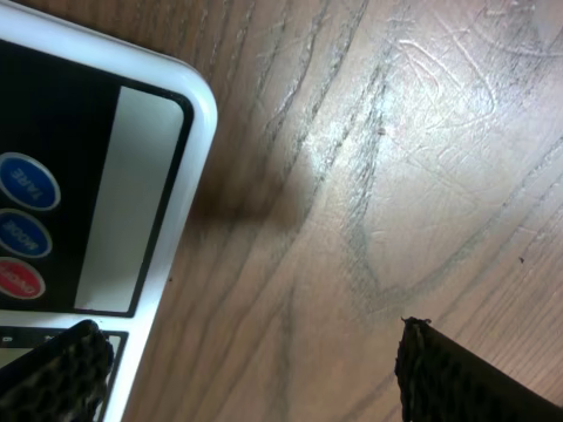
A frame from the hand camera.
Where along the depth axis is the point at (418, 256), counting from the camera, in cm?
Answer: 14.7 centimetres
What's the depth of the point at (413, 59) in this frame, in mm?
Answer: 110 millimetres
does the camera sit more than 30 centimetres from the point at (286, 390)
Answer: no
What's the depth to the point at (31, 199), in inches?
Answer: 3.3 inches
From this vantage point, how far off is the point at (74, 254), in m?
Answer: 0.094 metres
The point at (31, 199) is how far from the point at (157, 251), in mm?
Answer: 33 millimetres
